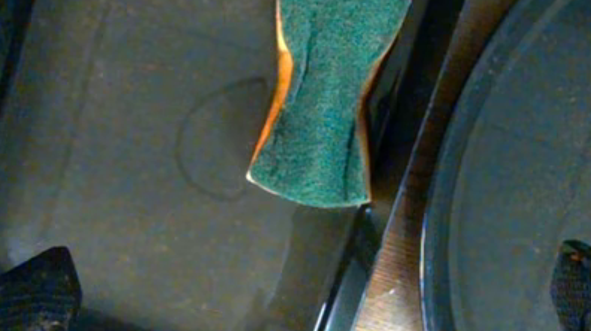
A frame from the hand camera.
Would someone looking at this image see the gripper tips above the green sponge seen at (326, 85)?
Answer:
No.
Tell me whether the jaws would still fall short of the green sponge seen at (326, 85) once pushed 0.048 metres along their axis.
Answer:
Yes.
